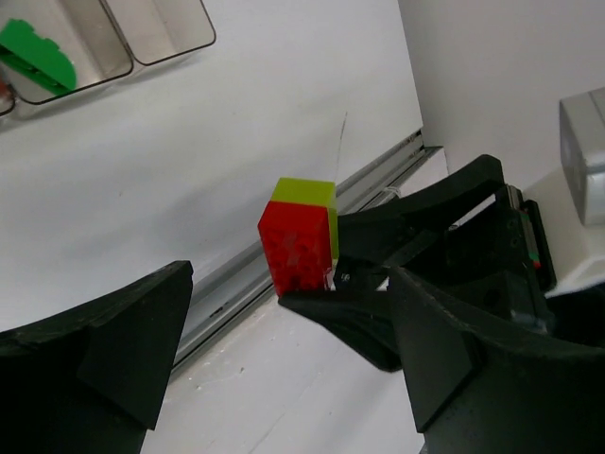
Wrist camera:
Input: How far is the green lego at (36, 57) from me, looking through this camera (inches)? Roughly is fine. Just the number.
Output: 9
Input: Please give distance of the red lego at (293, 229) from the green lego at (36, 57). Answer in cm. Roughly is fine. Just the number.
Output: 21
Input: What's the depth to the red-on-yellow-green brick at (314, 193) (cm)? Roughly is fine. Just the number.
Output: 20
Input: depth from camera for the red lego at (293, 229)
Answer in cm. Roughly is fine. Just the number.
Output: 18
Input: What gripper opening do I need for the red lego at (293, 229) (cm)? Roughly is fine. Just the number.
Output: 3
